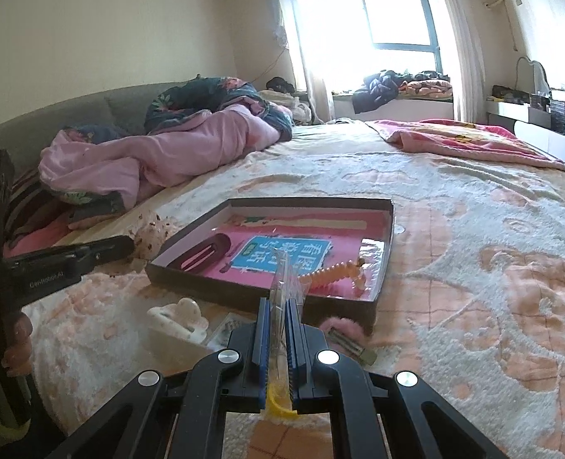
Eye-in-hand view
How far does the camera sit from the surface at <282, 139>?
128.7 centimetres

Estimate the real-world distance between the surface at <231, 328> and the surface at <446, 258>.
26.3 centimetres

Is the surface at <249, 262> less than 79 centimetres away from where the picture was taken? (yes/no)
yes

